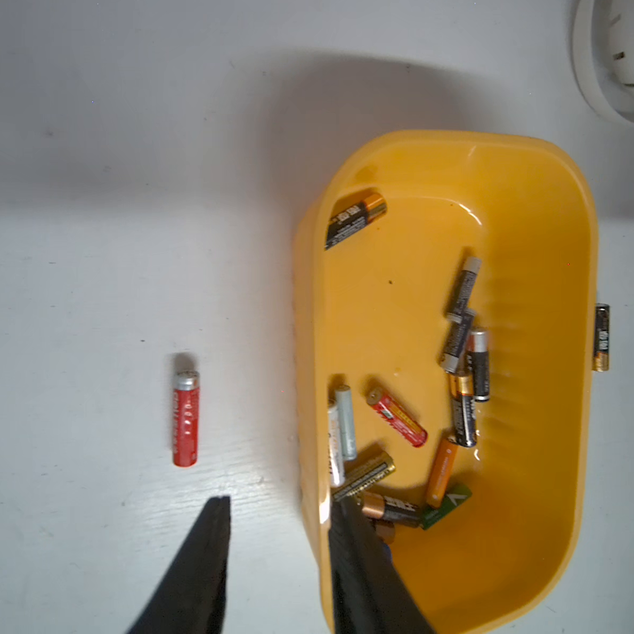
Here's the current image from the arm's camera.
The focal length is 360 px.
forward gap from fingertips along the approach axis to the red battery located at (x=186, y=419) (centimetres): 8.3
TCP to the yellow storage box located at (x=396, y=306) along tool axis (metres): 0.144
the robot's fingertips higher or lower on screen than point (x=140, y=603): higher
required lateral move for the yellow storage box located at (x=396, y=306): right
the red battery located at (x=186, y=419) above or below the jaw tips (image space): above
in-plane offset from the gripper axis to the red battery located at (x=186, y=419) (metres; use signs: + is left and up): [+0.051, -0.047]
